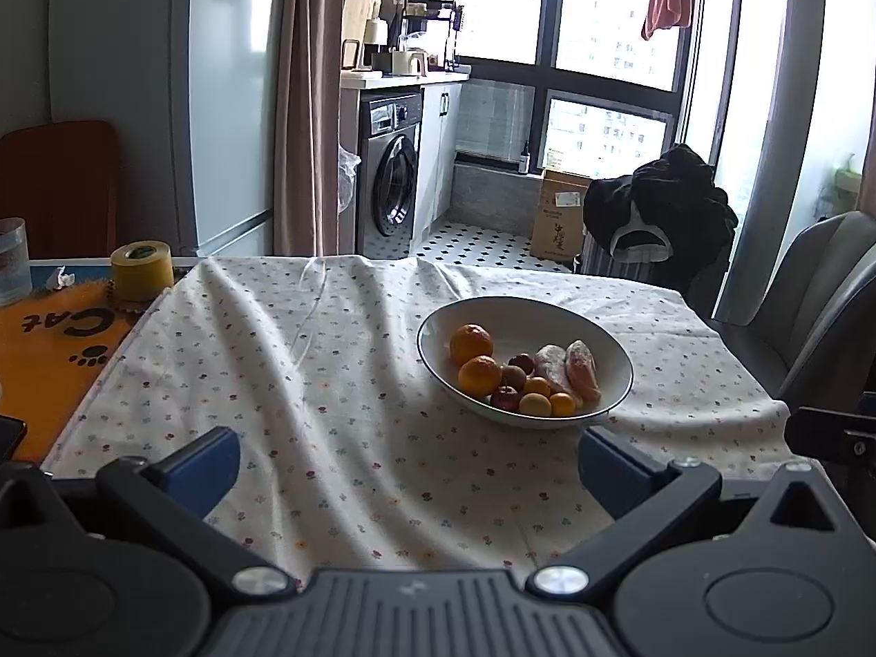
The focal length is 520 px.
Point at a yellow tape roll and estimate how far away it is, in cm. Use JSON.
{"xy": [142, 267], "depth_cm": 56.0}
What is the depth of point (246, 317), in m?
0.533
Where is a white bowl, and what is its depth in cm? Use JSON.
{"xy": [522, 325], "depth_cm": 54.4}
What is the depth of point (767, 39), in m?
1.258
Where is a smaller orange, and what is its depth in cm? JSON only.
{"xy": [564, 407], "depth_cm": 42.4}
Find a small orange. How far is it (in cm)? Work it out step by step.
Location: (480, 376)
Opposite edges: (464, 392), (494, 362)
Size in pixels = sqrt((494 - 464)^2 + (392 - 362)^2) = 42 px
Actual size ≈ 3.7 cm
Distance from the camera = focal length * actual size / size in pixels = 520 * 3.7 / 42 = 45.8 cm
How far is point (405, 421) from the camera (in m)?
0.423
